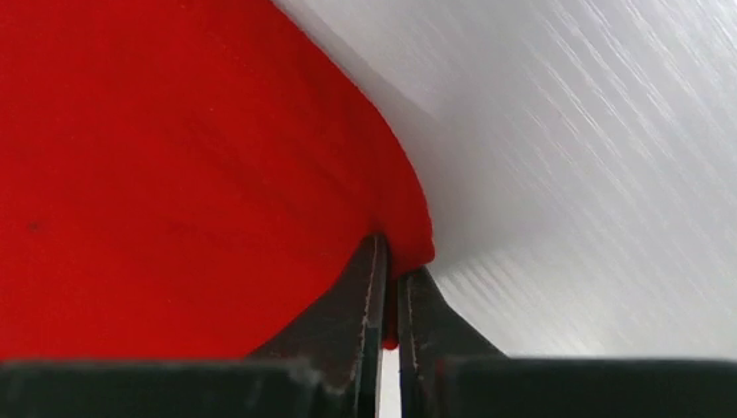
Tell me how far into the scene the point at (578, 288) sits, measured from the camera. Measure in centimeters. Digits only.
14.1
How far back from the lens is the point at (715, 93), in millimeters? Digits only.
109
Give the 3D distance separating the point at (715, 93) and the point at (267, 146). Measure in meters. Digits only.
0.098
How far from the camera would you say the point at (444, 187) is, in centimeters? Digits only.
13.8
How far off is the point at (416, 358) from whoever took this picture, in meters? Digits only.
0.082
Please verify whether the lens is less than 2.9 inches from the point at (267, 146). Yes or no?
No.
